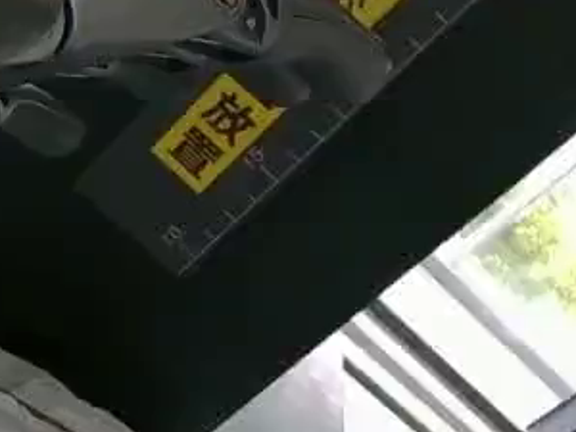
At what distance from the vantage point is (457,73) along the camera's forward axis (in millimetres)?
254

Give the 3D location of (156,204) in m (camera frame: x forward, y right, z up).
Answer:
(0.278, -0.045, 0.004)

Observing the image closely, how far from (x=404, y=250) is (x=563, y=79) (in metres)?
0.070

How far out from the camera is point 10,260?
0.291 m

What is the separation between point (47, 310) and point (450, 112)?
157mm

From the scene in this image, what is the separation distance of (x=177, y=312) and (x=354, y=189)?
0.254 feet

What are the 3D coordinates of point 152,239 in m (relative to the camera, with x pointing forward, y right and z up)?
(0.283, -0.047, -0.008)

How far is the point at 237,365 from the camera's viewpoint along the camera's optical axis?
0.985 feet

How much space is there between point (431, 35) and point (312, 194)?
60 mm

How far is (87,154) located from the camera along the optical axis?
0.273 metres

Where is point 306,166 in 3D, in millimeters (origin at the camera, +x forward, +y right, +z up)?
(269, 5, 15)

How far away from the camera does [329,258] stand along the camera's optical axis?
280 millimetres

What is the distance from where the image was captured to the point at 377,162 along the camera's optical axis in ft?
0.873

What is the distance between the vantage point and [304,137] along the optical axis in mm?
265

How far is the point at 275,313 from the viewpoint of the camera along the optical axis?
290 mm

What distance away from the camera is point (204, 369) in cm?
30.2

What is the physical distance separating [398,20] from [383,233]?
67 mm
